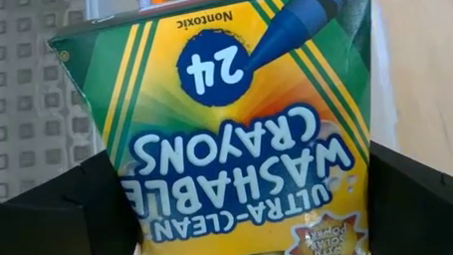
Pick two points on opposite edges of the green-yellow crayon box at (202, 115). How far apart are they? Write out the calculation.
True span ≈ 6.5 cm
Edge pixels: (92, 115), (368, 115)
Span in pixels = 368 − 92 = 276 px
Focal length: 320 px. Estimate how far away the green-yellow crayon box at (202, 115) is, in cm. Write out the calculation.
Depth = focal length × true span / span in pixels = 320 × 6.5 / 276 = 7.5 cm
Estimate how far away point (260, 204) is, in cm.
7.7
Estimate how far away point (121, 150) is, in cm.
7.5
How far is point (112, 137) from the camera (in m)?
0.075
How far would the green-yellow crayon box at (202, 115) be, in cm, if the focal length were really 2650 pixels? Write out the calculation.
Depth = focal length × true span / span in pixels = 2650 × 6.5 / 276 = 62.4 cm
